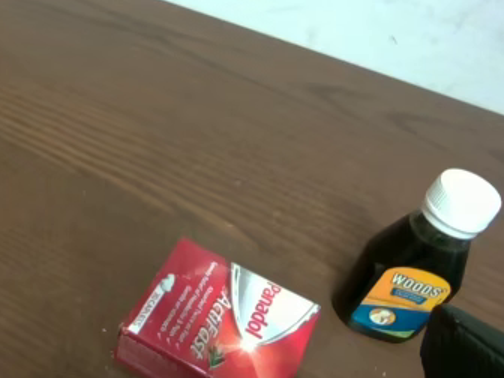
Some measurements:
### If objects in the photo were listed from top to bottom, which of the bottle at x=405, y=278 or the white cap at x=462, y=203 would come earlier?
The white cap.

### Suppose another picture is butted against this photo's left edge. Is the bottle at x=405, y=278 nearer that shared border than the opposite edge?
No.

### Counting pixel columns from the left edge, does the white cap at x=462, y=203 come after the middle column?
Yes.

